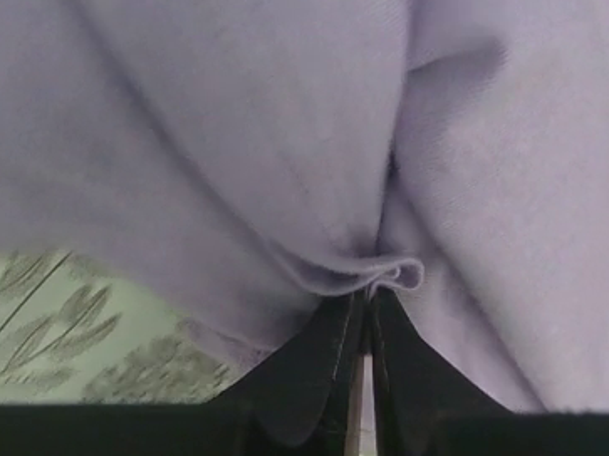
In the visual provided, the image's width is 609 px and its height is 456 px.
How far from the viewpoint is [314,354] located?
0.10 meters

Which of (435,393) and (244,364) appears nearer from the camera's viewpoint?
(435,393)

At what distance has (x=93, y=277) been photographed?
14.0cm

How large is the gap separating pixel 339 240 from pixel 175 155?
3.8 cm

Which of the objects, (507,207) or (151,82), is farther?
(507,207)

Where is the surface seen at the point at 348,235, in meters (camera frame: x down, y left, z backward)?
(0.002, -0.009, -0.141)

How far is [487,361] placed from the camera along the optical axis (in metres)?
0.17

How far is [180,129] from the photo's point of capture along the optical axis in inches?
4.92

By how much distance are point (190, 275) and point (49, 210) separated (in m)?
0.03

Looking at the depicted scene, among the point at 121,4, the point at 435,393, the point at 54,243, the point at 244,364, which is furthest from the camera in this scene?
the point at 244,364

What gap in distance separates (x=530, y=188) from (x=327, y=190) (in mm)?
46

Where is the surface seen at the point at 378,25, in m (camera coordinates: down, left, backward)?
(-0.038, -0.014, -0.122)

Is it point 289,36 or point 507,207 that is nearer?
point 289,36

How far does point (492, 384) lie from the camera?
176mm

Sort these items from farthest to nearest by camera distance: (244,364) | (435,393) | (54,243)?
(244,364) > (54,243) > (435,393)

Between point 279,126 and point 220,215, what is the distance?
0.072 feet

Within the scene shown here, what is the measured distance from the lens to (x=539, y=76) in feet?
0.43

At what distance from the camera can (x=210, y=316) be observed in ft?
0.48

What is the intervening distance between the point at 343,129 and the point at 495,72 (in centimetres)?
3.2

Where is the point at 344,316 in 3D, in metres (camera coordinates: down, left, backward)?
(0.015, -0.007, -0.116)

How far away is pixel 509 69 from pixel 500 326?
6.6cm

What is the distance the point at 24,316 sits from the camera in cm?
14.3

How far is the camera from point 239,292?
144 mm
